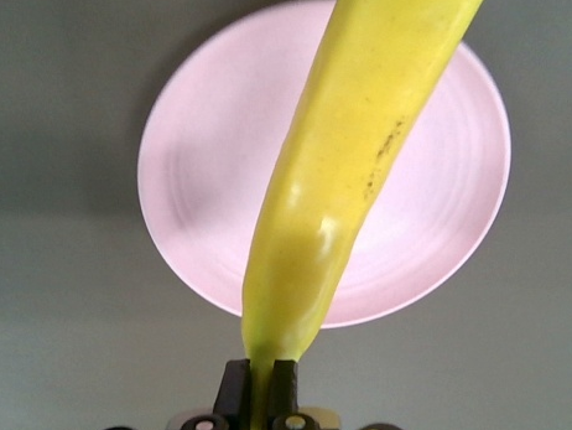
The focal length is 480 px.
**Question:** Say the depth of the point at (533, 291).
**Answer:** The point at (533, 291) appears at a camera distance of 0.335 m.

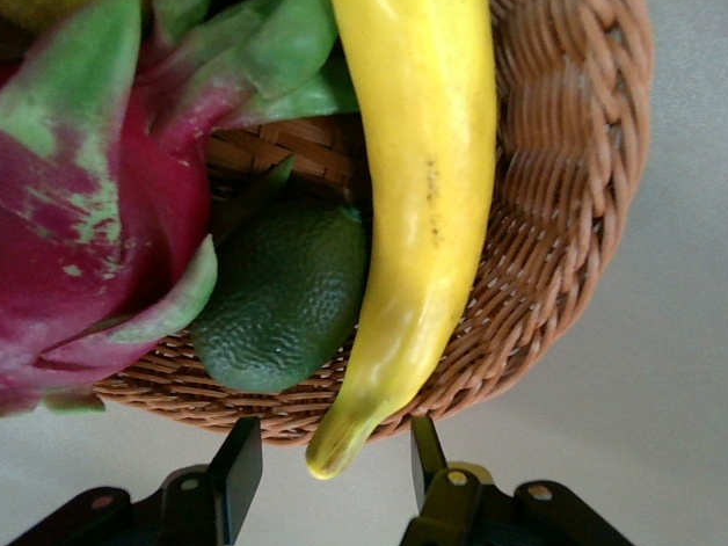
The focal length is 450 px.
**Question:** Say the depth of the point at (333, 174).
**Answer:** The point at (333, 174) appears at a camera distance of 0.195 m.

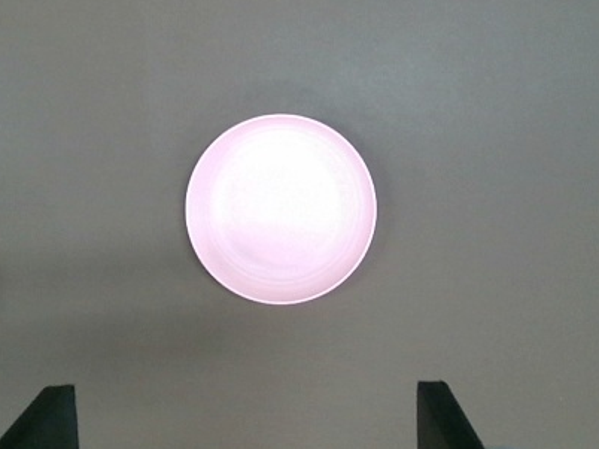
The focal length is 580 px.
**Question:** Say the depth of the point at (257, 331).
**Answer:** The point at (257, 331) appears at a camera distance of 0.637 m.

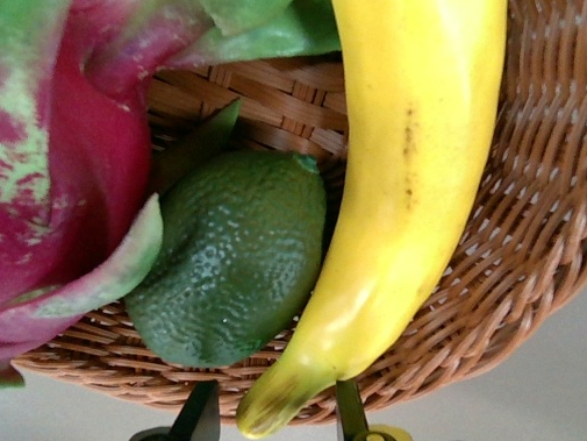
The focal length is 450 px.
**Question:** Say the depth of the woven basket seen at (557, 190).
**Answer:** The woven basket seen at (557, 190) appears at a camera distance of 0.127 m.

